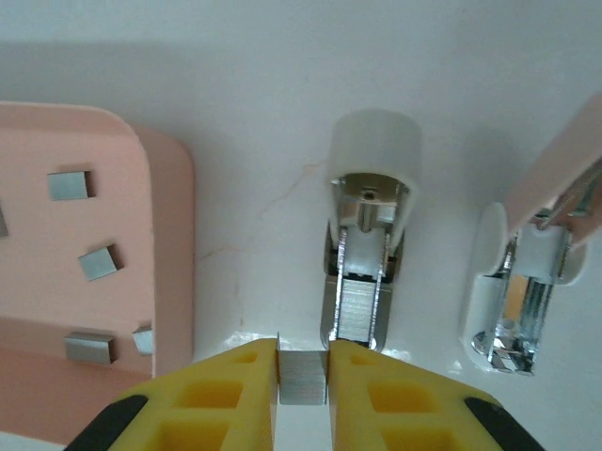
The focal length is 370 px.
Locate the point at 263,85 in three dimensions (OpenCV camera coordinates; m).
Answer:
(-0.014, -0.057, 0.149)

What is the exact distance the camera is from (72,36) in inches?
6.37

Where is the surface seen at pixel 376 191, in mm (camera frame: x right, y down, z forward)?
(18, -8, 86)

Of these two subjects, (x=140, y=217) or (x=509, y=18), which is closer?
(x=509, y=18)

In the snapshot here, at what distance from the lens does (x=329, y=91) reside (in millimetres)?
144

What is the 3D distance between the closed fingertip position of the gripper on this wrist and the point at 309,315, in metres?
0.068

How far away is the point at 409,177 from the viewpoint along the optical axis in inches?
3.11

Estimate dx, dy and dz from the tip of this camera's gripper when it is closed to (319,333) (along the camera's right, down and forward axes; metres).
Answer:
(0.008, 0.014, 0.068)

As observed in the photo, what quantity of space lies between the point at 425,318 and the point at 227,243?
9.0 cm

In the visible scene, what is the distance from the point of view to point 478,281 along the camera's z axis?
0.137m

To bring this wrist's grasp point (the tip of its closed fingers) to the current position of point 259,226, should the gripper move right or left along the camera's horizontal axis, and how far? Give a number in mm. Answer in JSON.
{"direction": "left", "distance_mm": 19}

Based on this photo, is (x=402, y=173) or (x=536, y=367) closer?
(x=402, y=173)

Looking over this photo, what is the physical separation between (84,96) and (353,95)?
121mm

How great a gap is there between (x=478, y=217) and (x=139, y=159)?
143 millimetres

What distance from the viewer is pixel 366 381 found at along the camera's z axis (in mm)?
69

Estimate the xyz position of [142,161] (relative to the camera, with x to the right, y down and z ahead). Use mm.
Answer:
(-69, -28, 162)

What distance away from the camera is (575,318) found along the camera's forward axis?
0.140 meters

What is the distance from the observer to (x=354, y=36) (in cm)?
13.9

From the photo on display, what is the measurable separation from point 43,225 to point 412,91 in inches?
7.06

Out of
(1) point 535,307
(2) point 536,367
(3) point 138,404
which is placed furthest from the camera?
(2) point 536,367

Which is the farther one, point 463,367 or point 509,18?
point 463,367

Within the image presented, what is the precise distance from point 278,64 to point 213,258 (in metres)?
0.087

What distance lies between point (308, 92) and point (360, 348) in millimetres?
102

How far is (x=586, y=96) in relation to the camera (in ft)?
0.418

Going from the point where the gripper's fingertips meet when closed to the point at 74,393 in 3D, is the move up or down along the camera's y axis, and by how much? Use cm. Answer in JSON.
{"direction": "down", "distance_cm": 4.4}

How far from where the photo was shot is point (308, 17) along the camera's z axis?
0.141 metres

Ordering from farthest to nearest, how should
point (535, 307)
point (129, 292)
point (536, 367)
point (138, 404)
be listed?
point (129, 292) > point (536, 367) > point (535, 307) > point (138, 404)
